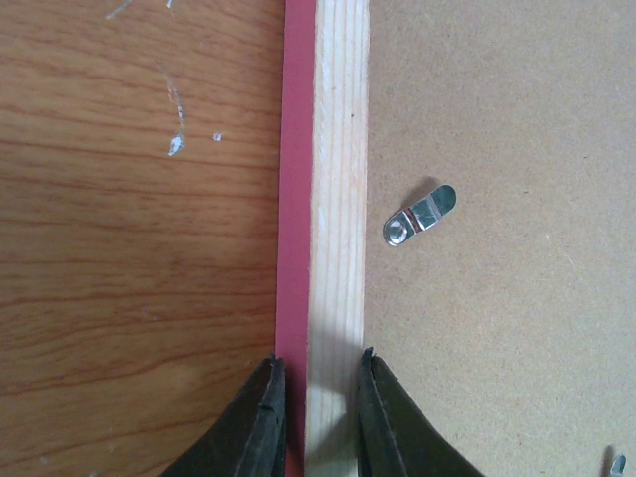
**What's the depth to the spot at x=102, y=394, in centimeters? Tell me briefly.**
The depth is 8.2 cm.

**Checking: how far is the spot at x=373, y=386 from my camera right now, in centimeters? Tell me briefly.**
7.6 cm from the camera.

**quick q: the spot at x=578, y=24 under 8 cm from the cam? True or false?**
False

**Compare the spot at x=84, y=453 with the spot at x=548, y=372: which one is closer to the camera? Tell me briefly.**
Closer: the spot at x=84, y=453

